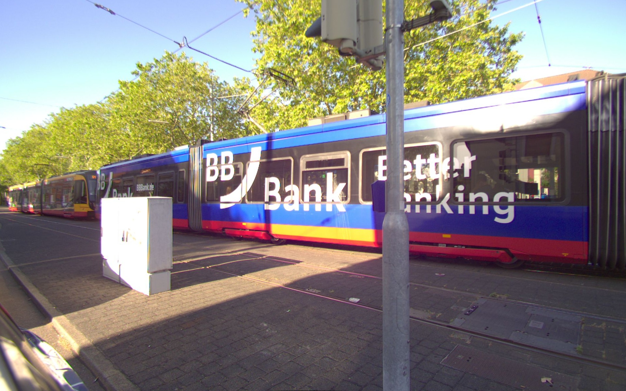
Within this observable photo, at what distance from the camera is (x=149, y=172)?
47.7 ft

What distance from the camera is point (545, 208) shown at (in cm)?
554

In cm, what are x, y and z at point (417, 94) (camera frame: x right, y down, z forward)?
(63, -55, 186)

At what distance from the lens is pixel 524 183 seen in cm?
579

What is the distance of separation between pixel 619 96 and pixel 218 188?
9.93 meters

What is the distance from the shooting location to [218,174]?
10824 millimetres

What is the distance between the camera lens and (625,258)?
4.98 metres

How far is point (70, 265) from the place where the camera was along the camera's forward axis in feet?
23.2

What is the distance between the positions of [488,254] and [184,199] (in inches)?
394

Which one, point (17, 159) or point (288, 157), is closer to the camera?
point (288, 157)

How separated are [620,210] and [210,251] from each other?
10.3m

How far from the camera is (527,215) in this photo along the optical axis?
571 centimetres

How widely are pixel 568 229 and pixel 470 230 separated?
1470 mm

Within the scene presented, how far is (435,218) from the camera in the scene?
6.64 m

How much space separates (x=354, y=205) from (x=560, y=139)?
4.68 m

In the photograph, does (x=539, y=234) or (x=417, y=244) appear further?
(x=417, y=244)

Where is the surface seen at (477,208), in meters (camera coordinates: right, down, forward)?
(3.22, 0.26, 6.17)

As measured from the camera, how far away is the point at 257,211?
964 centimetres

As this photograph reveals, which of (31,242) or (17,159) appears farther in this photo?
(17,159)

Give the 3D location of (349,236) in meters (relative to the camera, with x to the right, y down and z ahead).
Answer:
(0.99, 0.97, 7.82)

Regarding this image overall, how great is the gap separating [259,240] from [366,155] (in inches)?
181

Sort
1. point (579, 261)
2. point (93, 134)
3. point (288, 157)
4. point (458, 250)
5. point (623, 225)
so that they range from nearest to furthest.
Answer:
point (623, 225), point (579, 261), point (458, 250), point (288, 157), point (93, 134)

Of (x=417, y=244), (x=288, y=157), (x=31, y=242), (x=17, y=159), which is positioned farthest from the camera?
(x=17, y=159)
